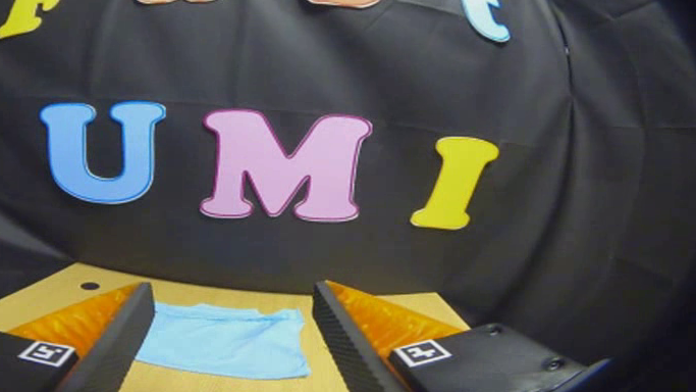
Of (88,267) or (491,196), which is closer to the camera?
(88,267)

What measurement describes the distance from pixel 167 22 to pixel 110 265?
702 mm

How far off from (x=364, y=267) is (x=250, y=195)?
355 millimetres

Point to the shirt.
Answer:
(226, 340)

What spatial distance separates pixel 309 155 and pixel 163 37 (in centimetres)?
45.9

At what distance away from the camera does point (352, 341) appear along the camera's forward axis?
0.098 metres

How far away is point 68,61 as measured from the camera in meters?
0.468

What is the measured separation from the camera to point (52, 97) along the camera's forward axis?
459 mm

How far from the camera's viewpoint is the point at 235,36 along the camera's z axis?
611 millimetres

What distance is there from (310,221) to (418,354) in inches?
26.33

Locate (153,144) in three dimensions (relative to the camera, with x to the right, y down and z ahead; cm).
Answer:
(-41.8, -12.4, 60.2)

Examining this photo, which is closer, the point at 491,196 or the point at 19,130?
the point at 19,130

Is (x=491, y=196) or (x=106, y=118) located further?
(x=491, y=196)

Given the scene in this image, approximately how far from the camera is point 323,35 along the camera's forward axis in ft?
2.204

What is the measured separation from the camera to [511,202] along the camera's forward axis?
91.3 centimetres

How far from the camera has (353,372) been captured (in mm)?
93

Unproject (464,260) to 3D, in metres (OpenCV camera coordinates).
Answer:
(0.356, 0.216, 0.911)

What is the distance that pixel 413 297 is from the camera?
2.839 ft
